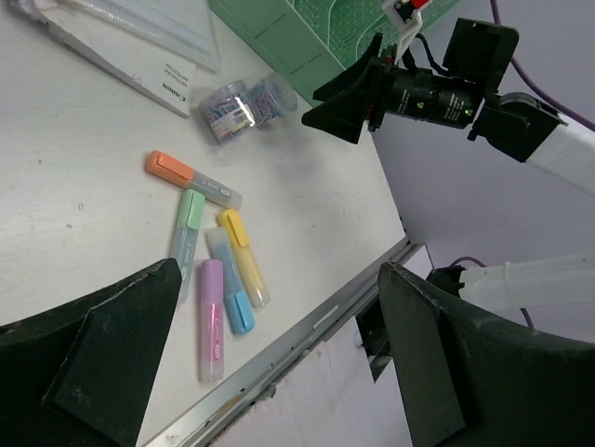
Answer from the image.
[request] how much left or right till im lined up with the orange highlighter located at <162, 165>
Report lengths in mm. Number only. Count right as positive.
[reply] -121
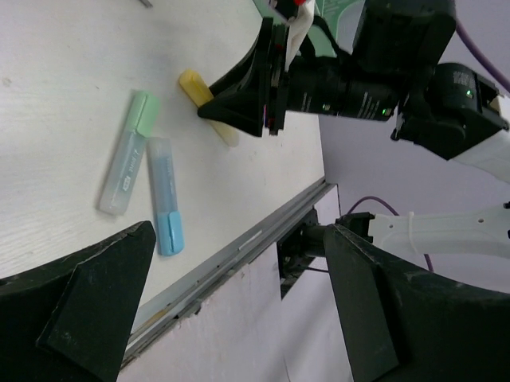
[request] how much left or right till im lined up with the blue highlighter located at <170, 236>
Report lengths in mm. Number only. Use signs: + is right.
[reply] -73
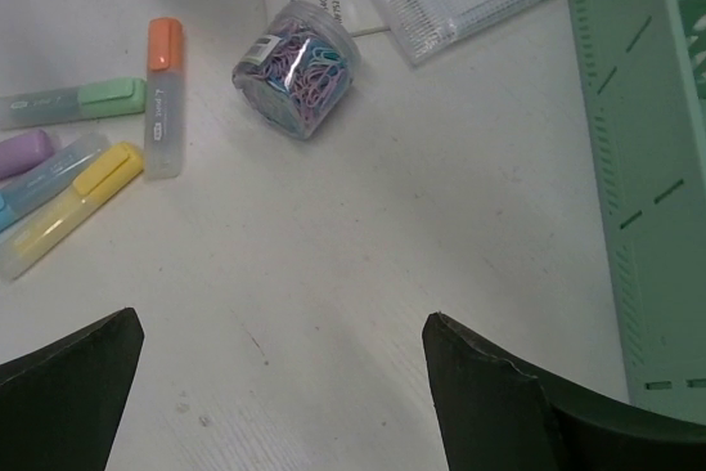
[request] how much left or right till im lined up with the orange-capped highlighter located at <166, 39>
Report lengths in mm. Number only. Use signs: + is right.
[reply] -88
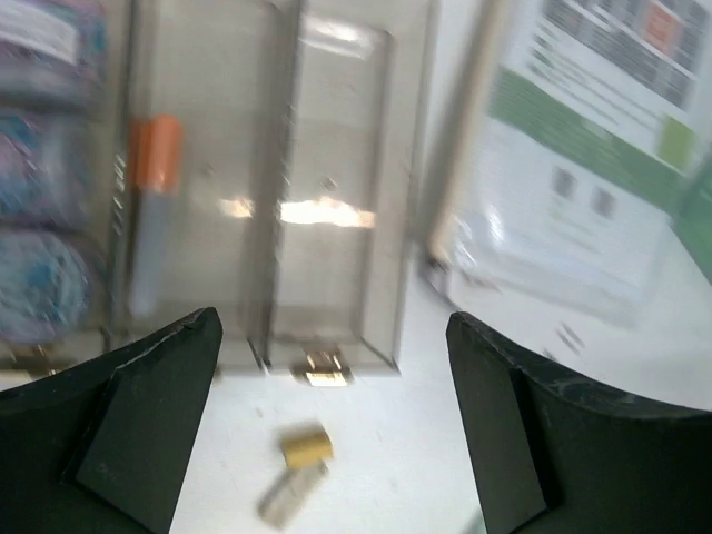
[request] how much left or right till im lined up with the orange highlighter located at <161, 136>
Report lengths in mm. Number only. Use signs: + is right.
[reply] -104
